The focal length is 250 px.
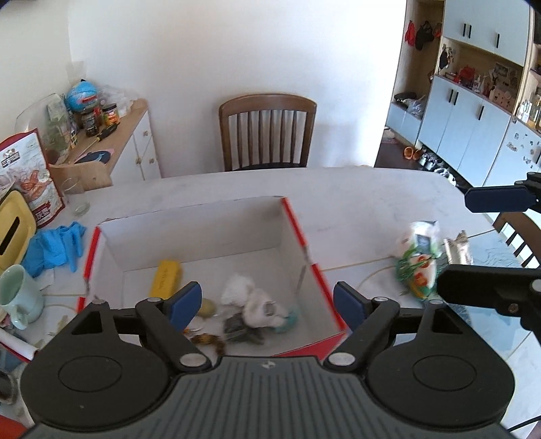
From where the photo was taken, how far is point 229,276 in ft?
1.26

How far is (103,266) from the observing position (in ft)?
0.97

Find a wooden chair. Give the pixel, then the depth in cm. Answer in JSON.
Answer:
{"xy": [267, 132], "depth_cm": 116.9}

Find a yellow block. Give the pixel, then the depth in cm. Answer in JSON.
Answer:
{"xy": [166, 279], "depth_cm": 33.7}

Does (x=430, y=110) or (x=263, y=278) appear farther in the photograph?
(x=430, y=110)

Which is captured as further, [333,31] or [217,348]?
[333,31]

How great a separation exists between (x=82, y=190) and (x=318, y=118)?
3.752 feet

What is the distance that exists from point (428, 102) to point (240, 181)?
2595 mm

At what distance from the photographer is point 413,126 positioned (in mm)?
2414

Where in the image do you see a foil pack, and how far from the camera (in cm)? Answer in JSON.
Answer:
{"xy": [458, 250], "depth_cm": 37.4}

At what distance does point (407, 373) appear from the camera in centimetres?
4.9

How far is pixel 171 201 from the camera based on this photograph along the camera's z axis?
0.51 metres

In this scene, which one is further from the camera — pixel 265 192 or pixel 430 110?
pixel 430 110

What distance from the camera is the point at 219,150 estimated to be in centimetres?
123.9

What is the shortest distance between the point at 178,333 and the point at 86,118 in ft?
3.26

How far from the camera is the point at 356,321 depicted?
0.11 metres

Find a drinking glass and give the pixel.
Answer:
[76,198]

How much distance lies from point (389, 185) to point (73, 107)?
1.19 metres

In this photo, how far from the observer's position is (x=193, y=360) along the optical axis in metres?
0.06

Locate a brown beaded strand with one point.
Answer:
(211, 339)

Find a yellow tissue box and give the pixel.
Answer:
(14, 230)

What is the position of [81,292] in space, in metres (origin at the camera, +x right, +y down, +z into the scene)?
(-0.321, 0.117, 0.337)

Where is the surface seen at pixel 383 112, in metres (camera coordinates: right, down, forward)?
(0.683, -0.661, 1.278)
